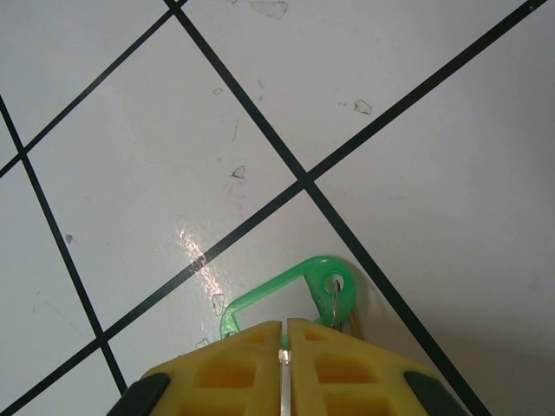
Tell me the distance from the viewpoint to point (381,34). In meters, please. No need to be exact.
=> Close to 0.12 meters.
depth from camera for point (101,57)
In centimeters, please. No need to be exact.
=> It's about 16 centimeters away.
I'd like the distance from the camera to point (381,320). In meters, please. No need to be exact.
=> Around 0.10 meters.
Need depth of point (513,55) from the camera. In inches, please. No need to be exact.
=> Roughly 4 inches from the viewpoint.
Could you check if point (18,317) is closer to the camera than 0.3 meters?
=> yes
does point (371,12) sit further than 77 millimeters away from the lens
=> yes
